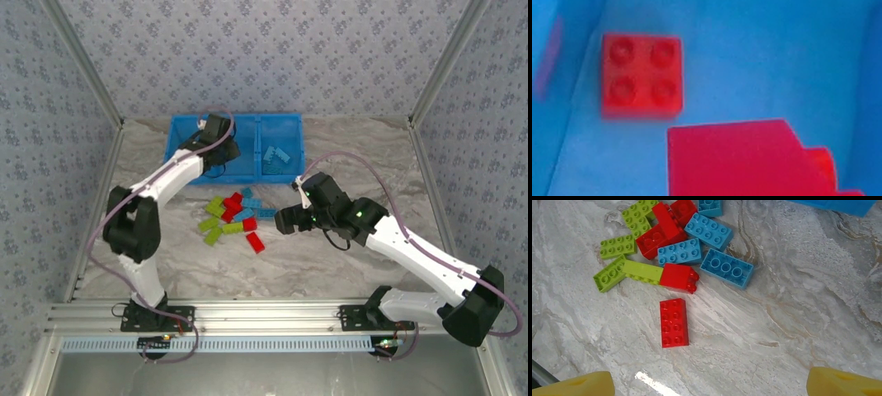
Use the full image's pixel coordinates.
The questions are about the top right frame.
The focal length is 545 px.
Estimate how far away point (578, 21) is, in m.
0.17
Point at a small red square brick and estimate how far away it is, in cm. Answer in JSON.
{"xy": [641, 76], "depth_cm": 21.8}
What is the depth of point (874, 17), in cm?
27.6
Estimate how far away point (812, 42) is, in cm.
26.8
